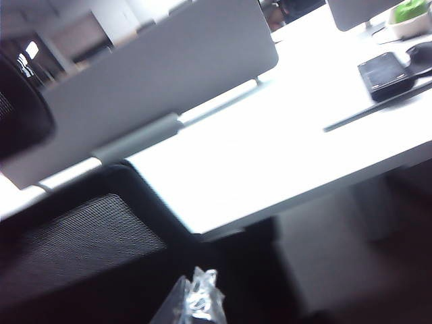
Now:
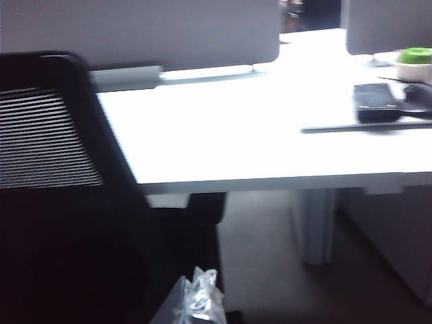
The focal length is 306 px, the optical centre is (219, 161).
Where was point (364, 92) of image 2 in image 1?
[370, 71]
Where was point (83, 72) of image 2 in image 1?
[127, 171]
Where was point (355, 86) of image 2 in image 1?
[359, 67]
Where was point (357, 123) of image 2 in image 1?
[374, 104]
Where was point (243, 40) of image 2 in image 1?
[238, 60]
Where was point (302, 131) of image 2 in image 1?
[323, 130]
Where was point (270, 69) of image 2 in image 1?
[274, 75]
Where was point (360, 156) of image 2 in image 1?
[387, 137]
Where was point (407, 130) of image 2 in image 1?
[424, 94]
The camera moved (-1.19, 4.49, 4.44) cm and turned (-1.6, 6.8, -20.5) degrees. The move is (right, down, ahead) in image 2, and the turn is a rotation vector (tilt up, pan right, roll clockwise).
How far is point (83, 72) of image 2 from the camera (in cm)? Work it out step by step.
Same point in image 1: (127, 171)
Lens distortion: small
Corrected for the turn = (127, 171) rotated by (1.6, -6.8, 20.5) degrees = (90, 122)
Disparity in y = 122 - 72 = 50 px
Pixels from centre = 122 - 161 = -39 px
Depth = (focal length * move down - pixels from centre * move ahead) / disparity = (306 * 4.49 - (-39) * 4.44) / 50 = (1373.94 - (-173.16)) / 50 = 1547.1 / 50 = 30.9 cm
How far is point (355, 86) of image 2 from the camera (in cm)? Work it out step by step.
Same point in image 1: (359, 67)
Lens distortion: small
Corrected for the turn = (359, 67) rotated by (1.6, -6.8, 20.5) degrees = (343, 109)
Disparity in y = 109 - 86 = 23 px
Pixels from centre = 109 - 161 = -52 px
Depth = (focal length * move down - pixels from centre * move ahead) / disparity = (306 * 4.49 - (-52) * 4.44) / 23 = (1373.94 - (-230.88)) / 23 = 1604.82 / 23 = 69.8 cm
